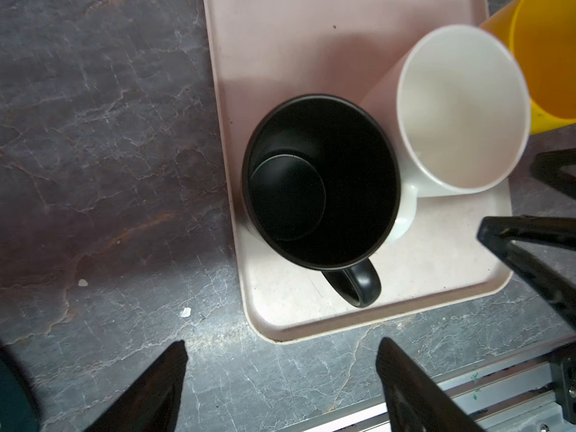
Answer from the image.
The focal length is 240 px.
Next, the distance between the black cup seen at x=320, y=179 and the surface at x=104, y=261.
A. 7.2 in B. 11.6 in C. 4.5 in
A.
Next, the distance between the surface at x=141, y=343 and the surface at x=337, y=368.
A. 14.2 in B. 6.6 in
B.
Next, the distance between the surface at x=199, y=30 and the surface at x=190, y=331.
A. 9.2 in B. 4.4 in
A.
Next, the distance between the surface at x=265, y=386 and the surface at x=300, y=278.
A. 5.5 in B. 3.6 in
B.
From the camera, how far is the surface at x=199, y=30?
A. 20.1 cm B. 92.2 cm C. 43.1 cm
A.
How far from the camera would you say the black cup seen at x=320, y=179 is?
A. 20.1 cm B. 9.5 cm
A.
